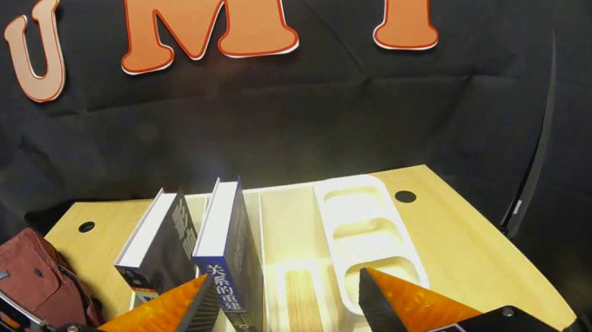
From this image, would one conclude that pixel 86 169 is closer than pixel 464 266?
No

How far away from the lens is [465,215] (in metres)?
0.58

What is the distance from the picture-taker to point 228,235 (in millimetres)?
275

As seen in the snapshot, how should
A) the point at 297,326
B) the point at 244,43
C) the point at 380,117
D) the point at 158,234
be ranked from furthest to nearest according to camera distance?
1. the point at 380,117
2. the point at 244,43
3. the point at 297,326
4. the point at 158,234

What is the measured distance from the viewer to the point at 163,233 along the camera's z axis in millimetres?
284

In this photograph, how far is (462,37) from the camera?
540 millimetres

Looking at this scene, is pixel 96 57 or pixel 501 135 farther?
pixel 501 135

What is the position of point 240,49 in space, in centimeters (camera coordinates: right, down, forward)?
(-10.7, -26.2, 50.7)

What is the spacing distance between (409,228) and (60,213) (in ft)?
3.27

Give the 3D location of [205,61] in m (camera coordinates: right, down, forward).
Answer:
(-0.181, -0.242, 0.513)

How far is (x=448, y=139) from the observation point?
0.71 meters

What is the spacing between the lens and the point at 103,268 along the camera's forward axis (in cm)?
46.8

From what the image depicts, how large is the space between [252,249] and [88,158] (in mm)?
538

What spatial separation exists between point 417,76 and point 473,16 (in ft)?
0.86

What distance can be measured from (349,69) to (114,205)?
76.3 centimetres

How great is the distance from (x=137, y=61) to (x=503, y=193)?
1197mm

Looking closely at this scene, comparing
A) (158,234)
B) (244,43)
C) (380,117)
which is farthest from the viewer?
(380,117)

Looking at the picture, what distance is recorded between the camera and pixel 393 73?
23.04 inches

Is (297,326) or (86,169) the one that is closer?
(297,326)

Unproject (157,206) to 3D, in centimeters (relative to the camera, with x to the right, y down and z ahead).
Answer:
(-17.1, 5.9, 31.6)

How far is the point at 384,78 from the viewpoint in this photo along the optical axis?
0.59 meters

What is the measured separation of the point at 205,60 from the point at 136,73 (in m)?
0.16

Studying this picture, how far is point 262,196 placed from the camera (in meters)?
0.43
